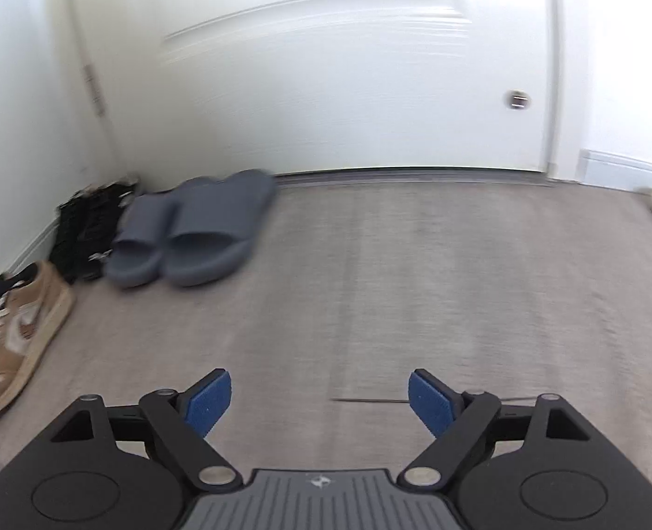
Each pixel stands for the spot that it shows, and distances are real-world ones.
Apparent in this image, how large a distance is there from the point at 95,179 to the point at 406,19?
2.087 feet

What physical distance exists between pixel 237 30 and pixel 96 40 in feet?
0.89

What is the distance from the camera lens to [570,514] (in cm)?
3.4

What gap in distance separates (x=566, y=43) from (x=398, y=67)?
0.29 metres

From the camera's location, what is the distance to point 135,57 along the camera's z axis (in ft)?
1.43

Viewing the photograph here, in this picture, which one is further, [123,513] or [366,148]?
[366,148]

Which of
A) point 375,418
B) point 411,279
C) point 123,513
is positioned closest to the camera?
point 123,513

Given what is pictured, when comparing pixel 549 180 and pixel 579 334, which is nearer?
pixel 579 334

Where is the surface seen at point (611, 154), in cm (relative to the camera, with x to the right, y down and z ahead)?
(53.3, -21.4, 46.0)

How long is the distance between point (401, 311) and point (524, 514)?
306 mm

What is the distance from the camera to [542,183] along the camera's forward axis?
521 millimetres

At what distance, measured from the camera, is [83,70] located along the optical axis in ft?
1.44

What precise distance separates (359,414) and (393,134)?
415 millimetres

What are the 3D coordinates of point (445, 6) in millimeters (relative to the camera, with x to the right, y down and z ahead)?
(168, -368, 368)

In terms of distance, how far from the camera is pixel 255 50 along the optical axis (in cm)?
43.7

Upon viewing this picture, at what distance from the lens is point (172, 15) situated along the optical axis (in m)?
0.40

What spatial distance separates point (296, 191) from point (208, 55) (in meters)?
0.27

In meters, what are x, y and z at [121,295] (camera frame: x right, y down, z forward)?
(-0.264, 0.037, 0.391)

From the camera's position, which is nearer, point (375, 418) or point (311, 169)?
point (375, 418)

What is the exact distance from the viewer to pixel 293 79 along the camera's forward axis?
1.526 ft

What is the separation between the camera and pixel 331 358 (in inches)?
12.02

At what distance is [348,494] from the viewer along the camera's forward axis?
1.88 inches

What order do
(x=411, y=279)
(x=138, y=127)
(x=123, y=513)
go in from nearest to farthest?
(x=123, y=513) < (x=411, y=279) < (x=138, y=127)
